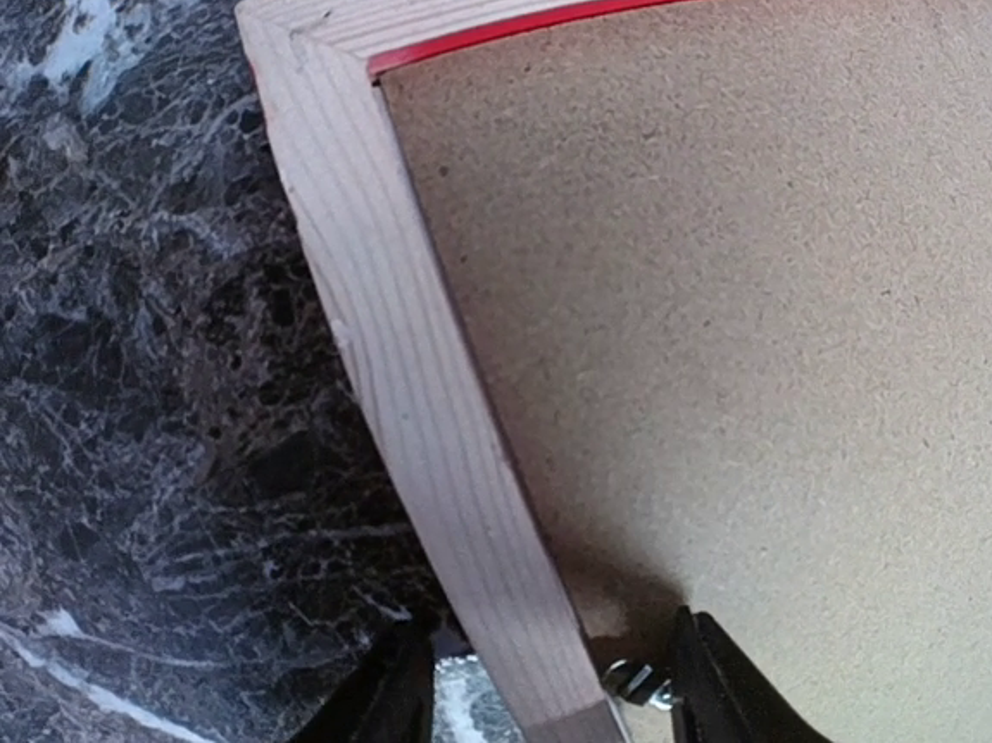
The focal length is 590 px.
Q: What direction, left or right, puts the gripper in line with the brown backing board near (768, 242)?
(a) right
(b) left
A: a
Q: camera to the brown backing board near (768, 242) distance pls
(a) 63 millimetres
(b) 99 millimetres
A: b
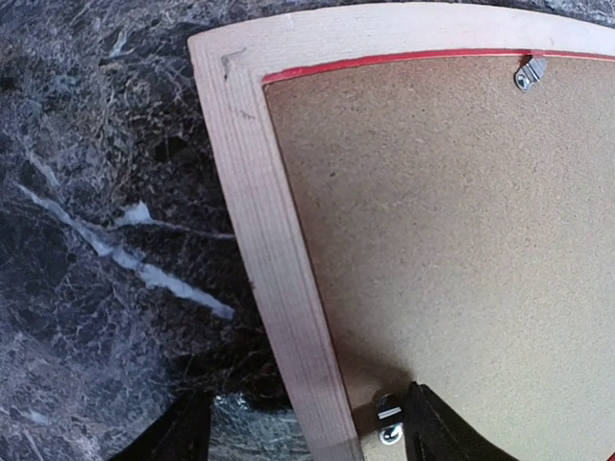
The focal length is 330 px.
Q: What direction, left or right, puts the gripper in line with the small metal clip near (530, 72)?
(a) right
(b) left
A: a
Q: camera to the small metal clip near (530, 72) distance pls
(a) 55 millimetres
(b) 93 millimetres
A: b
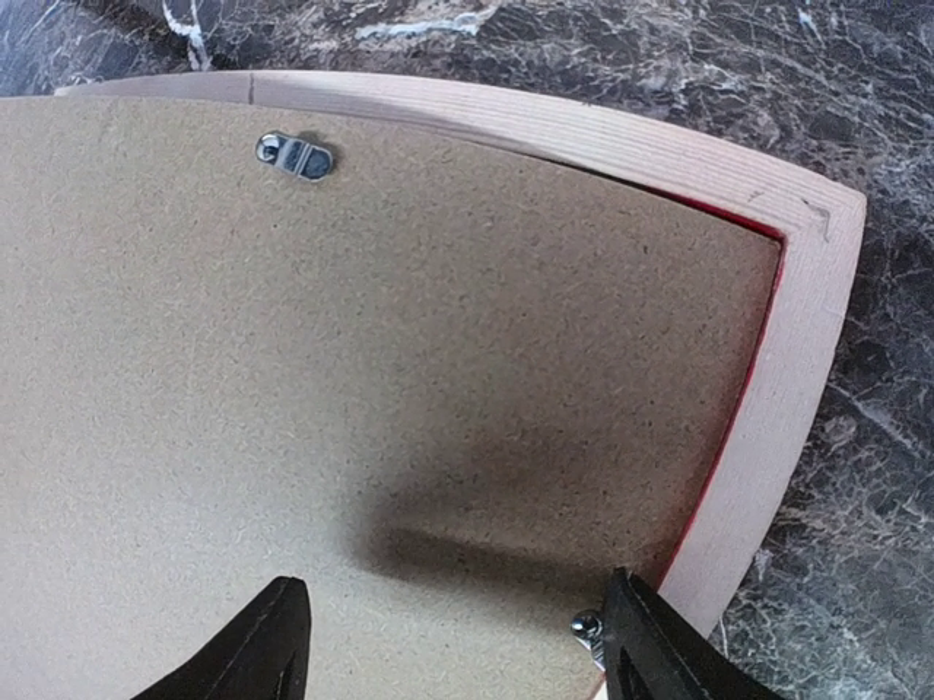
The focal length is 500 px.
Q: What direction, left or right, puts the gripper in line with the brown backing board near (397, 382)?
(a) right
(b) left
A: b
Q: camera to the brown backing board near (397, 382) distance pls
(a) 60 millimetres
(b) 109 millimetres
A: b
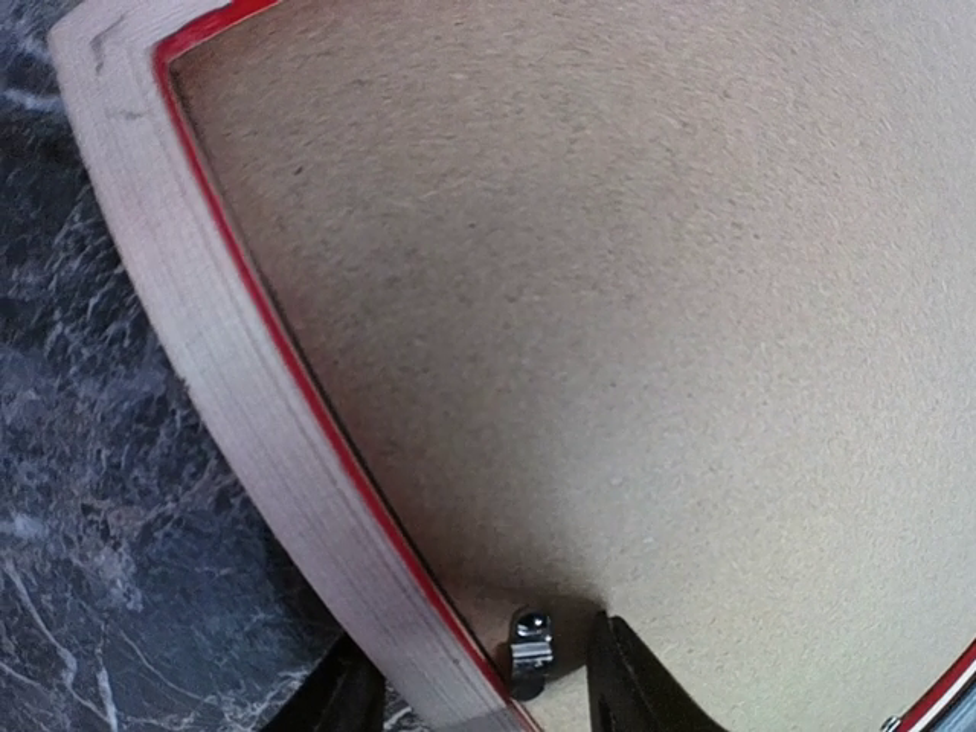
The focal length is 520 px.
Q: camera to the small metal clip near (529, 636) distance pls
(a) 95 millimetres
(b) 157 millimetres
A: a
